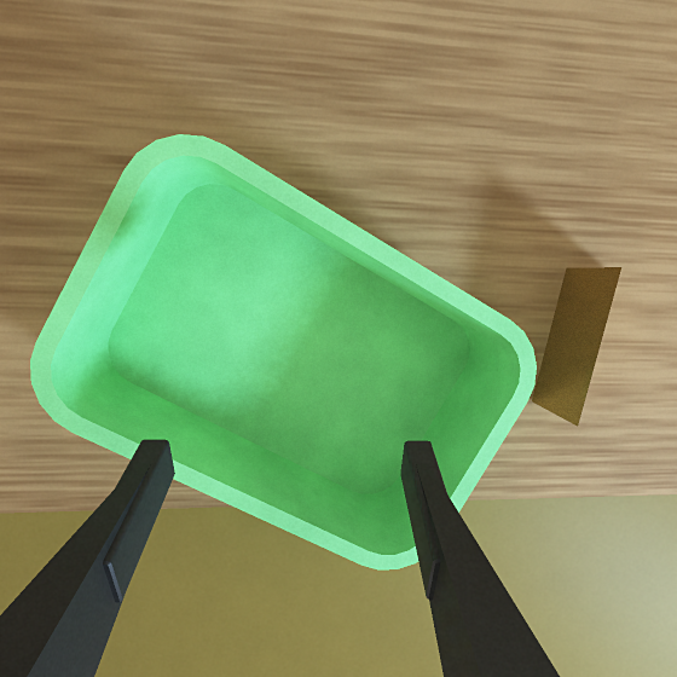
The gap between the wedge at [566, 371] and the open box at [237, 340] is 0.040 m.
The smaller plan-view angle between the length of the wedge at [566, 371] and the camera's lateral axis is 79 degrees.
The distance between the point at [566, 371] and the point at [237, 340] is 0.175 m.
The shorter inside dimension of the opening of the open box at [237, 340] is 0.111 m.
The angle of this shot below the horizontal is 79 degrees.
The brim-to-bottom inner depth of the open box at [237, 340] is 0.054 m.
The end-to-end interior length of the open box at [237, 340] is 0.172 m.
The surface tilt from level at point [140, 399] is 90 degrees.
